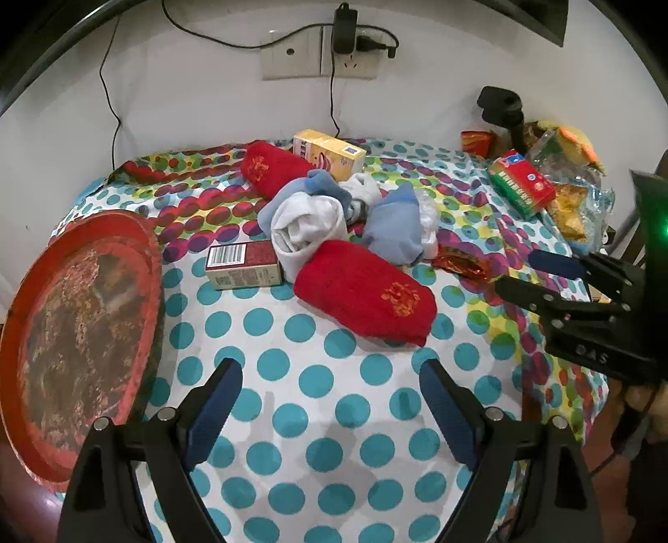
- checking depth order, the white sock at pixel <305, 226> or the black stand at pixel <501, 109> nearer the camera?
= white sock
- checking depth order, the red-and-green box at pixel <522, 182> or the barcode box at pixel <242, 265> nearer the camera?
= barcode box
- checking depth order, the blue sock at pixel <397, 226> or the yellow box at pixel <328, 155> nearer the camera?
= blue sock
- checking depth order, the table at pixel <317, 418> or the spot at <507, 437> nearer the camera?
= spot at <507, 437>
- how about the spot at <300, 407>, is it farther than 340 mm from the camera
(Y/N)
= N
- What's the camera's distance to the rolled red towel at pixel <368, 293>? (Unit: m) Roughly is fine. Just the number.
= 0.17
